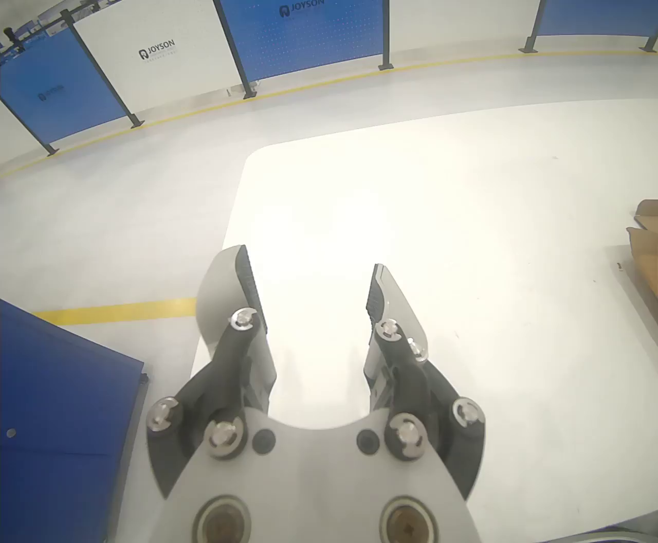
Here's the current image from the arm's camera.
Comparing the surface at [556, 226] with the surface at [405, 187], the nearer to the camera is the surface at [556, 226].
Straight-line distance, the surface at [229, 354] to the surface at [405, 96]: two hundred sixty-nine centimetres.
Of the surface at [405, 96] and the surface at [505, 229], the lower depth value goes to the surface at [505, 229].
From the viewpoint of this photo, the surface at [229, 354] is eight centimetres away.
From the surface at [405, 187] to the surface at [505, 229] it is fifteen centimetres.
Measured from the camera, the surface at [491, 382] is twenty-one centimetres away.
